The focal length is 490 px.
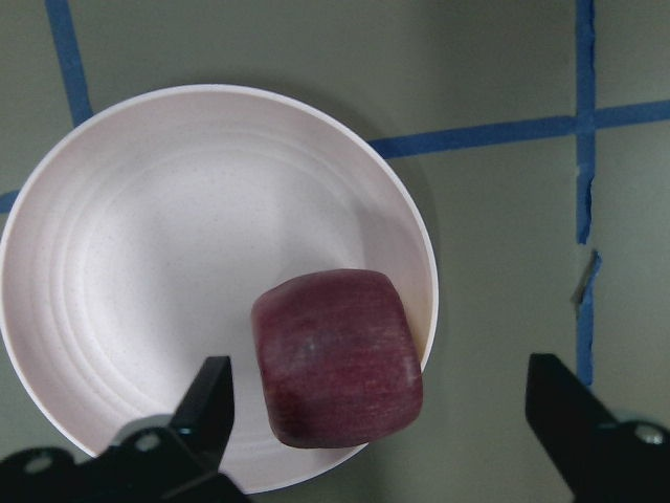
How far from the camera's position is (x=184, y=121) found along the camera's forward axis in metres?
0.213

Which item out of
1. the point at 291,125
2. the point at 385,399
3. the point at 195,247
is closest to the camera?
the point at 385,399

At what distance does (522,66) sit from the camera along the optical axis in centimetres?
23.3

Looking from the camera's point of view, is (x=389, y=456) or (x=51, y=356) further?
(x=389, y=456)

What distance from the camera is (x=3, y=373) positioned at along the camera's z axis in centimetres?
25.1

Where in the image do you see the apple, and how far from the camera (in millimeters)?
[337, 355], 181 millimeters

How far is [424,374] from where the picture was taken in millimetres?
270

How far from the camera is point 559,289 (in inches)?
10.39

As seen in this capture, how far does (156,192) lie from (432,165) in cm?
13.3

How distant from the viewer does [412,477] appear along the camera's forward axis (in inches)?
11.30

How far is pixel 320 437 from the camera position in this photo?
188 millimetres

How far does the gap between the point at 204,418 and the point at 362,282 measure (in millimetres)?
98

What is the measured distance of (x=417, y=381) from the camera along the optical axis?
0.618 ft

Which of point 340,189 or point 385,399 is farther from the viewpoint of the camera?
point 340,189

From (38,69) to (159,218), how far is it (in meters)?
0.083

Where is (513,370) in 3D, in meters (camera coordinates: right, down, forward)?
(0.095, 0.068, 0.274)

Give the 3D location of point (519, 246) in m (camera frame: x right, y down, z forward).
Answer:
(0.092, -0.001, 0.256)

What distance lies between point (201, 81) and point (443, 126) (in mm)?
115
